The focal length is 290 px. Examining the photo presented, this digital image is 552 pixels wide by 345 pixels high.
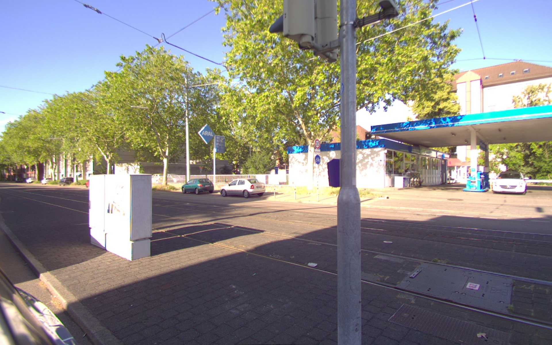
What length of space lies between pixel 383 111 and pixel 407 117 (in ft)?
119

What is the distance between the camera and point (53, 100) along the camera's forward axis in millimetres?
50157

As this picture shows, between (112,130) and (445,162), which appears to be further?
(445,162)

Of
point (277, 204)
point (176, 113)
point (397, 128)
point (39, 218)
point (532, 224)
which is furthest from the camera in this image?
point (176, 113)

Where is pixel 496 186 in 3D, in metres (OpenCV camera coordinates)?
(14.93, 0.98, 19.04)

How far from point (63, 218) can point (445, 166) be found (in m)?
44.5

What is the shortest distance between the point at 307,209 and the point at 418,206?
5.87m

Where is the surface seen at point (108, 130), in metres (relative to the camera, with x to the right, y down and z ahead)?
(-21.24, -5.13, 37.24)

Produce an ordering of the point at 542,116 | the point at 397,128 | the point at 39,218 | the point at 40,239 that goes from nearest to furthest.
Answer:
the point at 40,239 < the point at 39,218 < the point at 542,116 < the point at 397,128

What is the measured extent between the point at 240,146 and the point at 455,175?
125ft

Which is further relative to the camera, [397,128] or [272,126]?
[272,126]

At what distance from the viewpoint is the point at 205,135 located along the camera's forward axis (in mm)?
30573

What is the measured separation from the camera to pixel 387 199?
55.9 ft

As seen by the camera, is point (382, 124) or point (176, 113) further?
point (176, 113)

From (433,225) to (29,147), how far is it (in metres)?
72.0

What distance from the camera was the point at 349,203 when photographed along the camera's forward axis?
633 inches

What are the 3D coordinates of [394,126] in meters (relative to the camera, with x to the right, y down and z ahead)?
(9.45, -3.32, 22.00)

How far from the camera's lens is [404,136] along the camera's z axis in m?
24.9

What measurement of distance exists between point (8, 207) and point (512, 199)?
1036 inches

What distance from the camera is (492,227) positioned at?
7439mm

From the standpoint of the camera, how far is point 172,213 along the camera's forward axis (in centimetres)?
1068

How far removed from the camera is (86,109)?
123 ft

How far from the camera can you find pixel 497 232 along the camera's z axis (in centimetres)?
664
